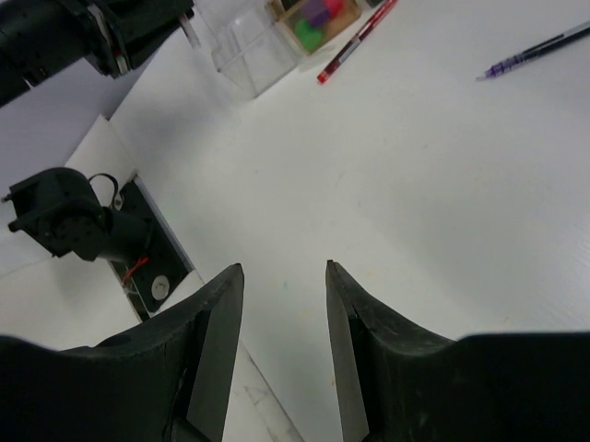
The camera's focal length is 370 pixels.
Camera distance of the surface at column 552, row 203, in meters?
0.258 m
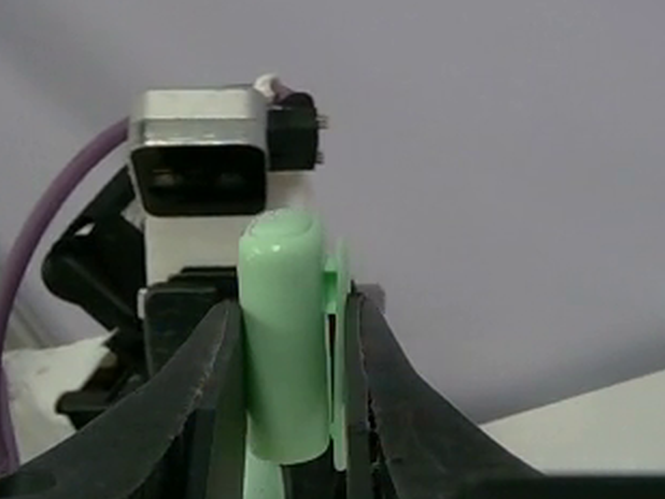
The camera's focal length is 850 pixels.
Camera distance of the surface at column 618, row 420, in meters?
0.668 m
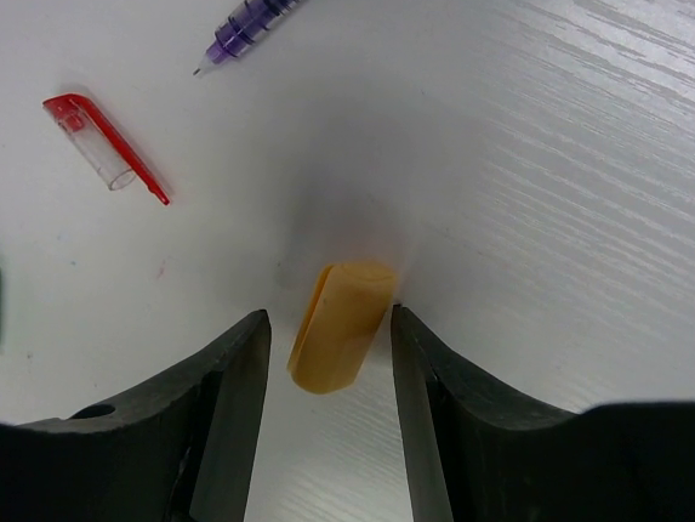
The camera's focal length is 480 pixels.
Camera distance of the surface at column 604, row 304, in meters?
0.134 m
